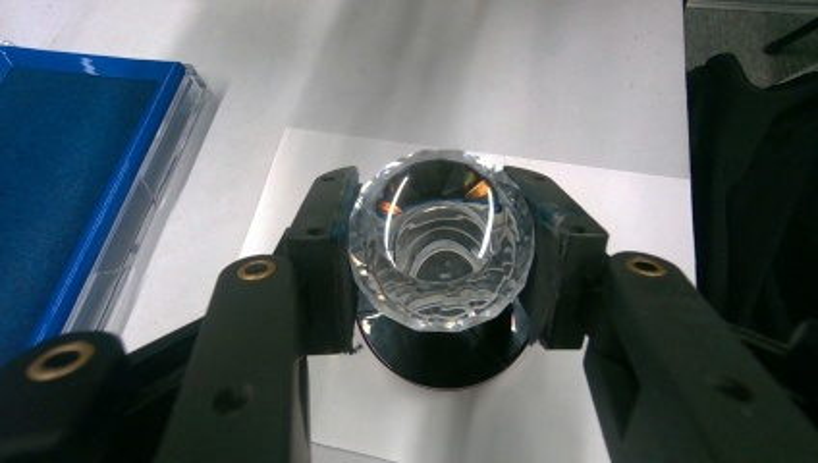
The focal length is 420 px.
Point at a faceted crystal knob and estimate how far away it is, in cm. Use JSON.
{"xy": [440, 226], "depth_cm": 9.4}
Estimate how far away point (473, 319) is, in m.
0.085
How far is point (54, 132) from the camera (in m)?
0.154
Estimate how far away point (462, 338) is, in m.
0.104
